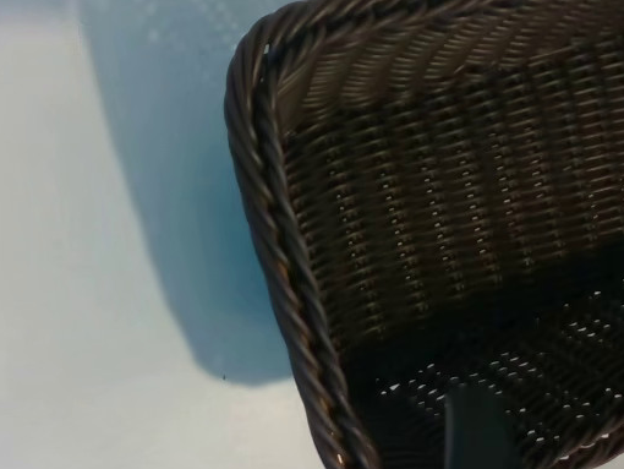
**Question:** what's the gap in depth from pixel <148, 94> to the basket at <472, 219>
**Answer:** 2.1 inches farther.

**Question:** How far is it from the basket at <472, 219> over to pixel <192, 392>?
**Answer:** ~7.0 inches

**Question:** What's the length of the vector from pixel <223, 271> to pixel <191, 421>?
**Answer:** About 3.1 inches, straight-line.

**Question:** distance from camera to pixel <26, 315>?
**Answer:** Somewhere near 11.6 inches.

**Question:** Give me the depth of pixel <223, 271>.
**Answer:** It's about 12.8 inches away.

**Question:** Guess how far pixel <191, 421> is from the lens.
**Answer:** Roughly 13.1 inches.

